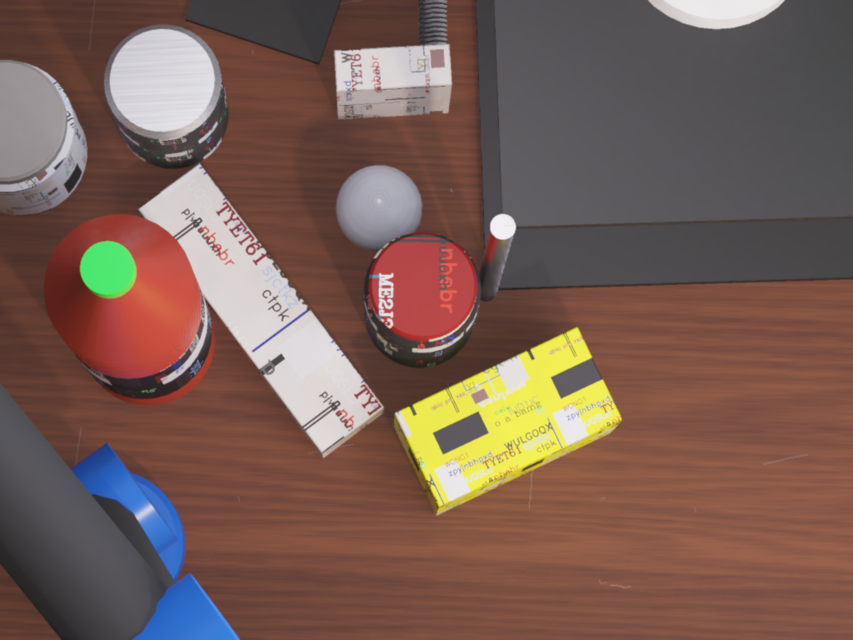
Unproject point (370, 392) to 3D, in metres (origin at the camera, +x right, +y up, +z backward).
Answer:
(-0.036, -0.047, -1.924)

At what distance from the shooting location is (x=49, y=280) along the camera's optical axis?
5.659 feet

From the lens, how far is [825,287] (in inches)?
77.79

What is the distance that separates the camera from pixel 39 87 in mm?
1868

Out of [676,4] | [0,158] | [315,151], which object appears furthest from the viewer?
[315,151]

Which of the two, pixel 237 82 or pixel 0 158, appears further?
pixel 237 82

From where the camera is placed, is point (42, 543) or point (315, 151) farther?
point (315, 151)

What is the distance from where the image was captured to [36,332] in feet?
6.44

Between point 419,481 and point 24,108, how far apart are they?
13.98 inches

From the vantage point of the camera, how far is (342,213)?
1933mm

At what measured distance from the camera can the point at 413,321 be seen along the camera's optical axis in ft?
6.02

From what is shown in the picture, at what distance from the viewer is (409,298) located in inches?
72.33

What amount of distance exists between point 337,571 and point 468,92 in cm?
33.2

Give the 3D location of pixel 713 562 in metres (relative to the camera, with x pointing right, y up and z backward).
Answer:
(0.188, -0.159, -1.950)

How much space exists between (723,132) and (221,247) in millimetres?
375

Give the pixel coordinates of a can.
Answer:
[167, 96]

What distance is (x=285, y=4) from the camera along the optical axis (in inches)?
78.29

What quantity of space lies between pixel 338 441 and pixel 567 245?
0.20 metres
